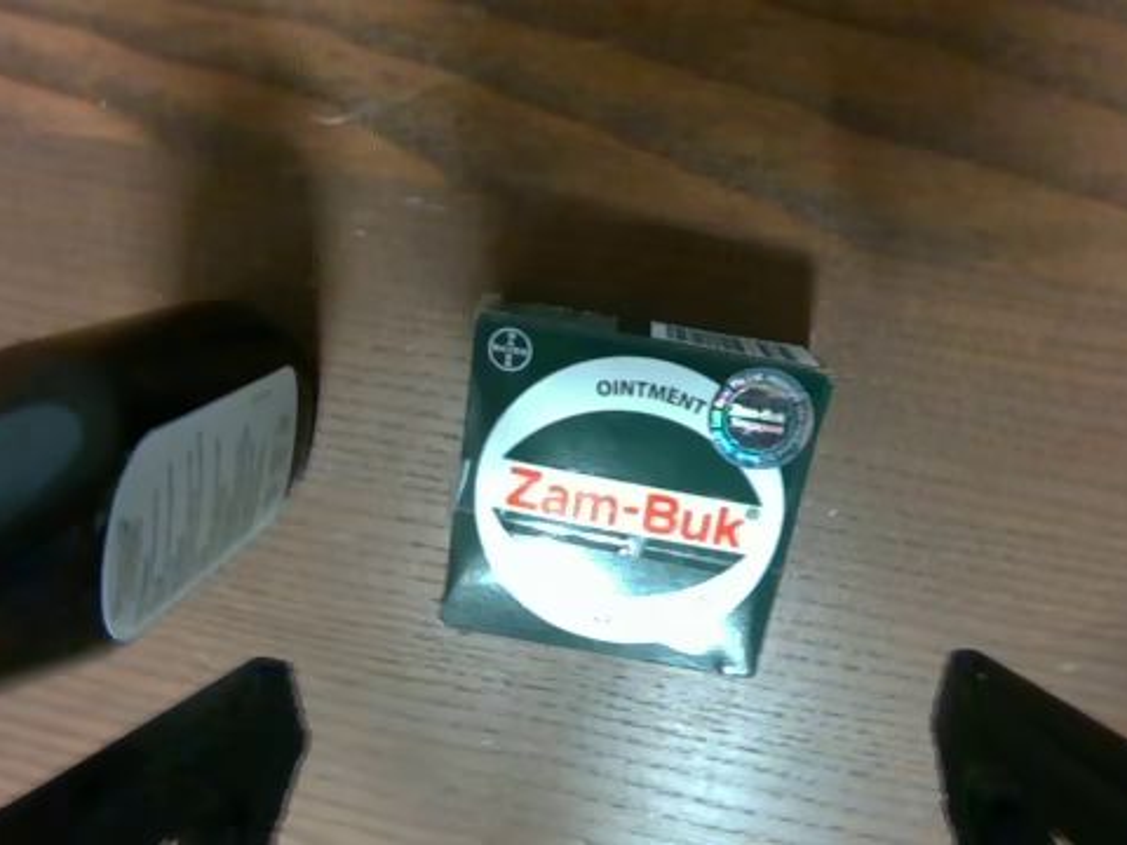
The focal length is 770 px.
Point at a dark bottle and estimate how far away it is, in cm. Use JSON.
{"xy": [59, 491], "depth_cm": 9.7}
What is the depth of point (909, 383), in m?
0.154
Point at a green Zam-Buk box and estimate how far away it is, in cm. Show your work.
Location: (644, 423)
Endpoints: (464, 459), (795, 515)
Apparent size = √((795 - 464)² + (515 - 459)²) = 336 px
True size ≈ 6.0 cm
Distance = focal length · true size / apparent size = 770 · 6.0 / 336 = 13.8 cm
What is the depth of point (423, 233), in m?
0.154
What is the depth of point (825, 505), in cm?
16.3
